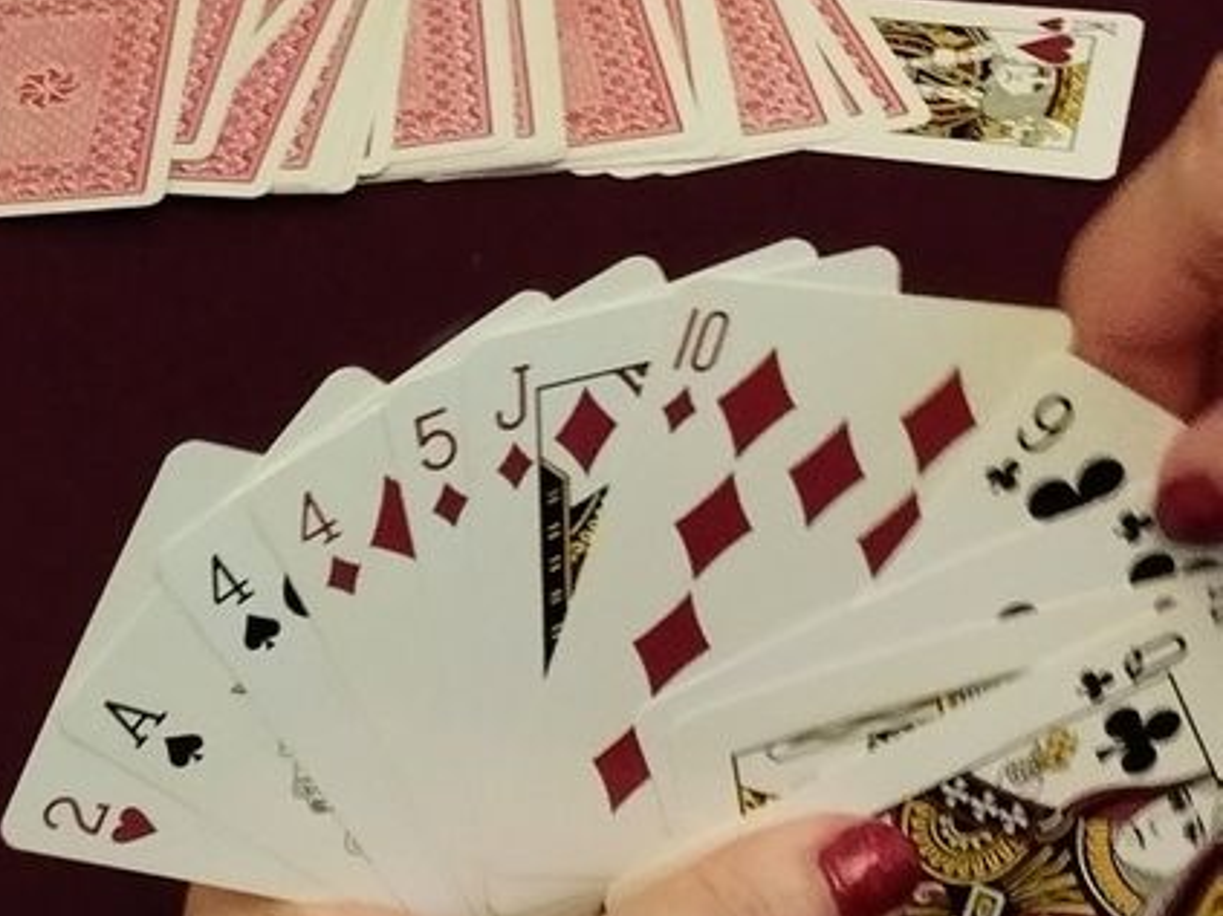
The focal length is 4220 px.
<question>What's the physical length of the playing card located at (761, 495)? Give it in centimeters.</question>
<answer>9.2</answer>
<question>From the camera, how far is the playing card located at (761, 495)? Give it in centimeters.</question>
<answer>61.0</answer>
